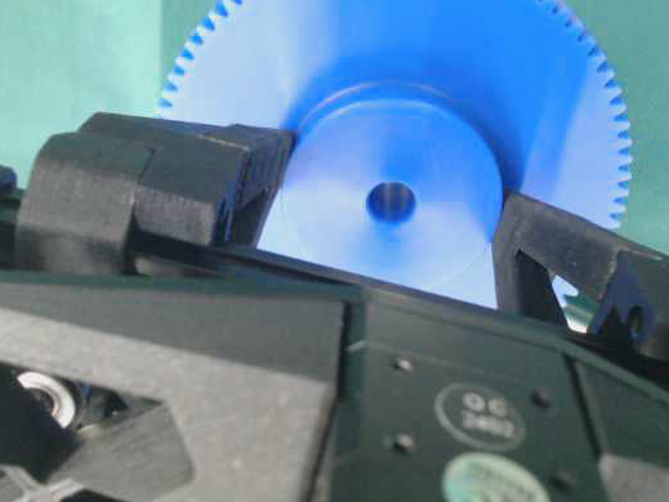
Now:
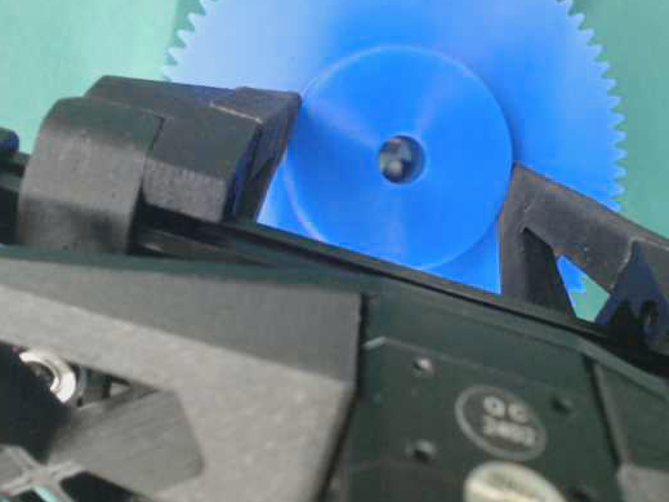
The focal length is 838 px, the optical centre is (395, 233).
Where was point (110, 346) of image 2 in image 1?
moved
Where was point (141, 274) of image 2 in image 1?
moved
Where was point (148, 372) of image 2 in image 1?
moved
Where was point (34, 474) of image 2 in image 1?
moved
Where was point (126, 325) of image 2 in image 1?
moved
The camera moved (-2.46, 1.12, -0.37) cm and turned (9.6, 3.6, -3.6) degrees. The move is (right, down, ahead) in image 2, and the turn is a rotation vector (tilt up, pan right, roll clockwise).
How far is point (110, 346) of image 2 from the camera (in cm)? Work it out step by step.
Same point in image 1: it moved, so can't triangulate
Estimated depth ≈ 9.1 cm
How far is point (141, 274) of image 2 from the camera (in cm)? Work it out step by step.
Same point in image 1: it moved, so can't triangulate
Estimated depth ≈ 9.7 cm
